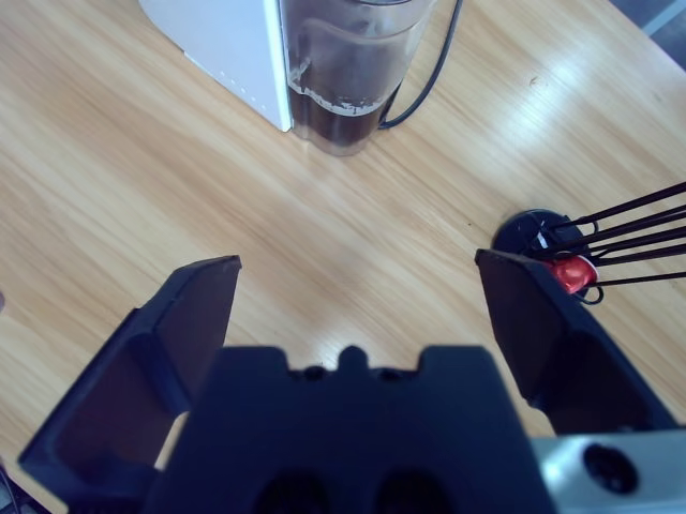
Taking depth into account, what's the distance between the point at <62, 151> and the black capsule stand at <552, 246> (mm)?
459 millimetres

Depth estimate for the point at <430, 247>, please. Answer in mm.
318 millimetres

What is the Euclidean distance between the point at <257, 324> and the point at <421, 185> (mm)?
210 millimetres

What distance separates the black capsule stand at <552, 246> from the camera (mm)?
303 millimetres

